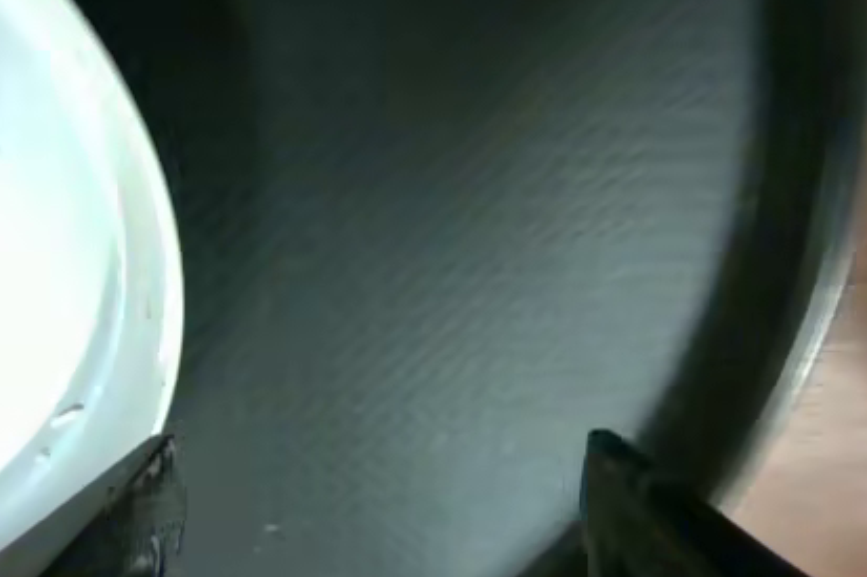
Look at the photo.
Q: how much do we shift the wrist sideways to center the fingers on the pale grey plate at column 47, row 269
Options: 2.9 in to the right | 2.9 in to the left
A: 2.9 in to the left
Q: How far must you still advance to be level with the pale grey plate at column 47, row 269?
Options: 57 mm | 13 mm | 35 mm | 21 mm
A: 57 mm
